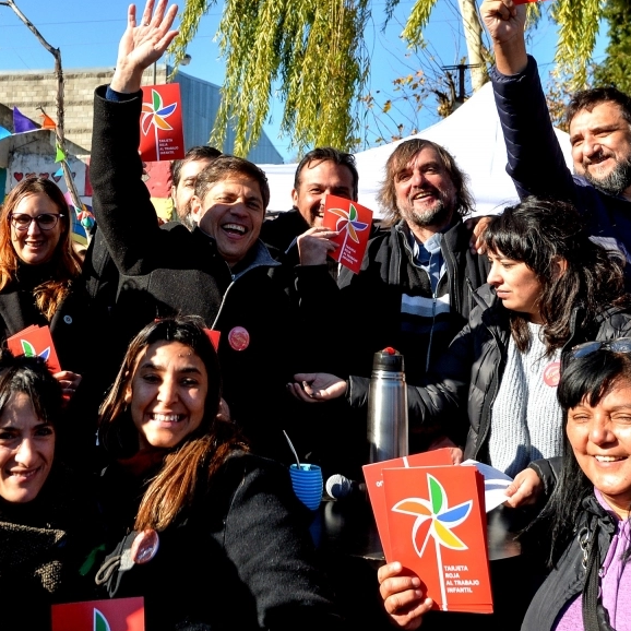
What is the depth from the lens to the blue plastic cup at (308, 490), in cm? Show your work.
Edges: (304, 463), (312, 511)
Real size across the view ≈ 15.2 cm
Size in pixels = √((312 − 304)² + (511 − 463)²) = 49 px
Focal length ≈ 890 px
Depth = focal length × real size / size in pixels = 890 × 15.2 / 49 = 276.1 cm
